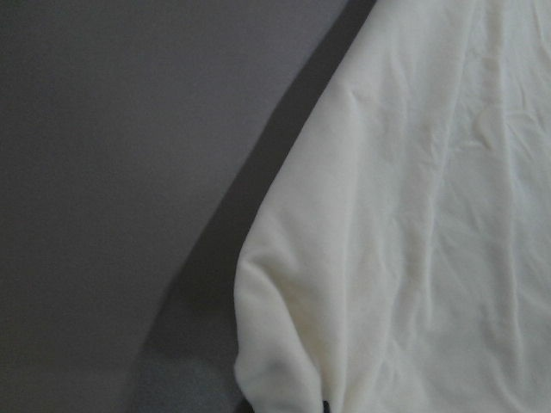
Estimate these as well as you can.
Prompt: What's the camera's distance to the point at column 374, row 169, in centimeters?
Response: 19.2 centimeters

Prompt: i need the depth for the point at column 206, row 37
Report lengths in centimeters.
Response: 16.6 centimeters

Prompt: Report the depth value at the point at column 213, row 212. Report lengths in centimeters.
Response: 16.7 centimeters

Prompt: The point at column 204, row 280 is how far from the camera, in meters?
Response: 0.165 meters

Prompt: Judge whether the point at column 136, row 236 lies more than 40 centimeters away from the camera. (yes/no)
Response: No

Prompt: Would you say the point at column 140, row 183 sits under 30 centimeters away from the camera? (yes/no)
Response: Yes

